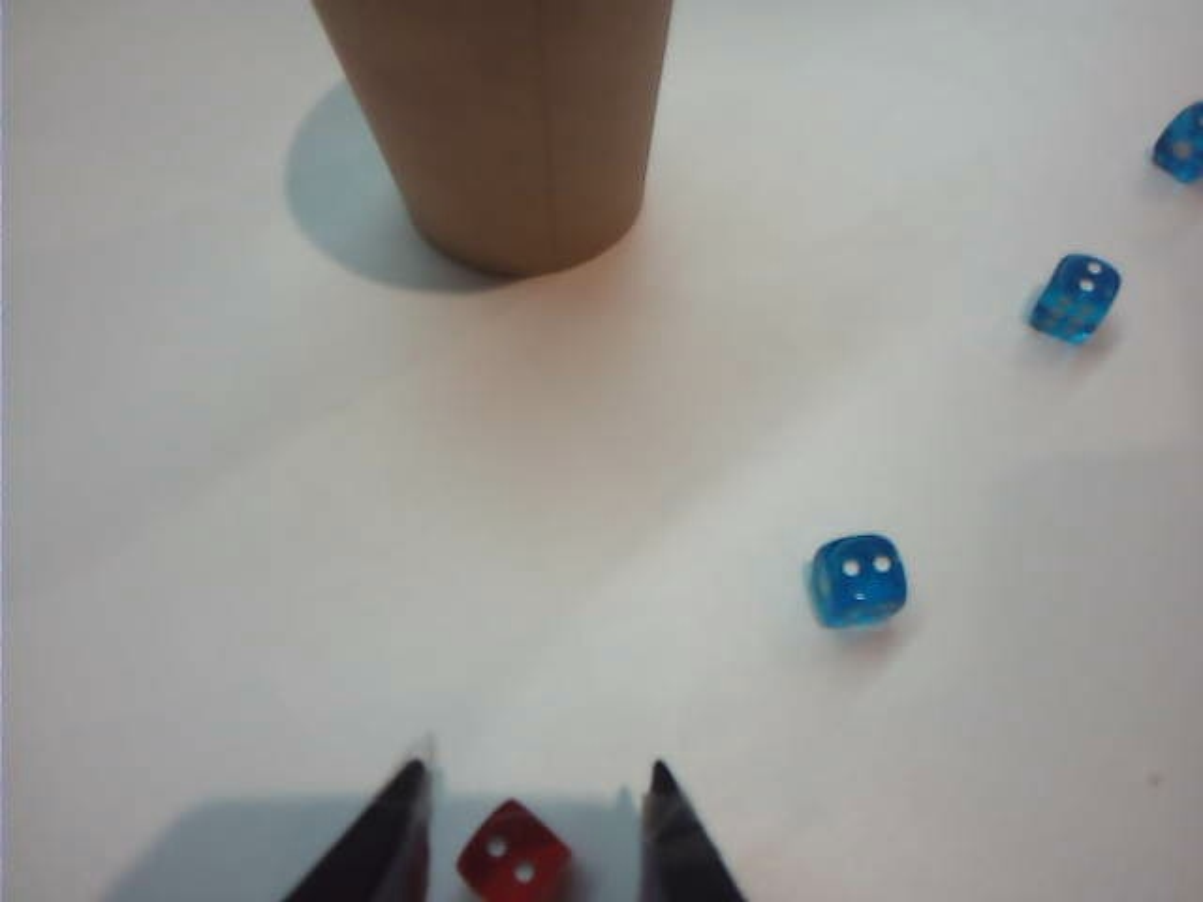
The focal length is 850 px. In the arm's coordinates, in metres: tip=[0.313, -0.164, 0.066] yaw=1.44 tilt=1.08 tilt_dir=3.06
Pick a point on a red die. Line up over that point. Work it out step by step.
Red die: at (517, 863)
Going straight down, the gripper lands at: (561, 830)
Error right in the image ≈ -0.006 m
Error up in the image ≈ -0.004 m
Image right, in the arm's axes = (cos(yaw), sin(yaw)) = (cos(1.44), sin(1.44)) = (0.130, 0.991)
Image up, in the arm's axes = (-sin(yaw), cos(yaw)) = (-0.991, 0.130)
Move = error right × image right + error up × image up = -0.006 × (0.130, 0.991) + (-0.004) × (-0.991, 0.130) = (0.003, -0.006) m
Target = tip + move = (0.313, -0.164) + (0.003, -0.006) = (0.316, -0.170) m
Length of the move = √(0.003² + (-0.006)²) = 0.007 m
Lined up to begin with (within 0.02 m)? 0.007 < 0.02, so yes
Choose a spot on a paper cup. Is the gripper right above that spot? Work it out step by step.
Paper cup: at (504, 117)
Going straight down, the gripper lands at: (561, 830)
Error right in the image ≈ -0.009 m
Error up in the image ≈ 0.098 m
Image right, in the arm's axes = (cos(yaw), sin(yaw)) = (cos(1.44), sin(1.44)) = (0.130, 0.991)
Image up, in the arm's axes = (-sin(yaw), cos(yaw)) = (-0.991, 0.130)
Move = error right × image right + error up × image up = -0.009 × (0.130, 0.991) + 0.098 × (-0.991, 0.130) = (-0.098, 0.004) m
Target = tip + move = (0.313, -0.164) + (-0.098, 0.004) = (0.215, -0.160) m
Length of the move = √((-0.098)² + 0.004²) = 0.098 m
Lined up (within 0.02 m)? 0.098 ≥ 0.02, so no
